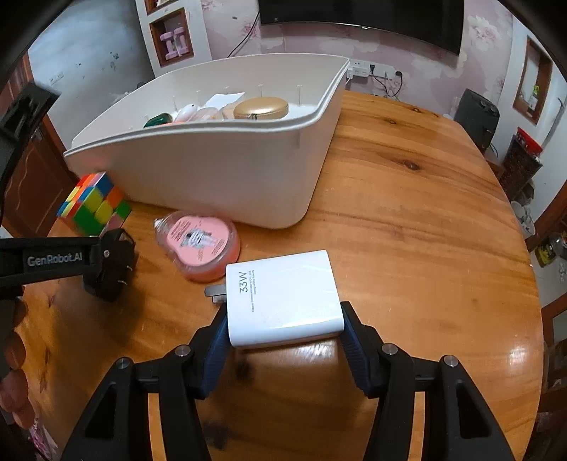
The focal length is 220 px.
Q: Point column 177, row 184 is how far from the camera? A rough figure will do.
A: 132 millimetres
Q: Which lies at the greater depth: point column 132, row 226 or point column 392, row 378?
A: point column 132, row 226
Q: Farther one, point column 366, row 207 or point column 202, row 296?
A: point column 366, row 207
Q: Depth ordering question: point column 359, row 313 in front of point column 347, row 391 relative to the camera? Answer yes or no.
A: no
